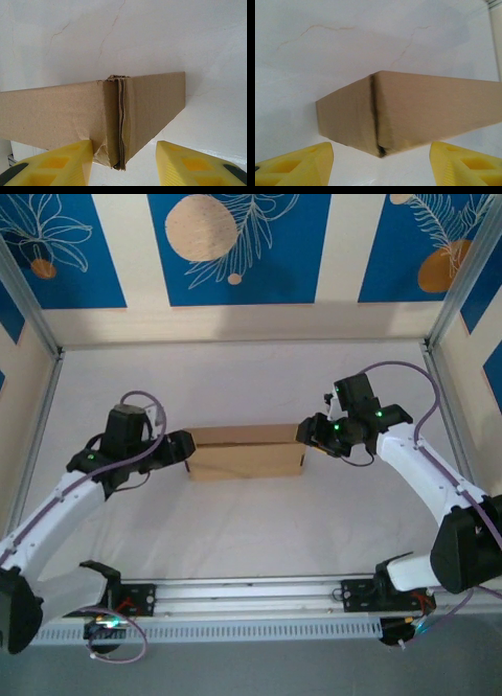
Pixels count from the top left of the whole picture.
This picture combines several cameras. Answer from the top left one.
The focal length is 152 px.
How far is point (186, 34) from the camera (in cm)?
19.6
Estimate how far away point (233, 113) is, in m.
0.18
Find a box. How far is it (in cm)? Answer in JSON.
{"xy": [50, 112], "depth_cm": 11.0}
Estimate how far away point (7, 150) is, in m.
0.66
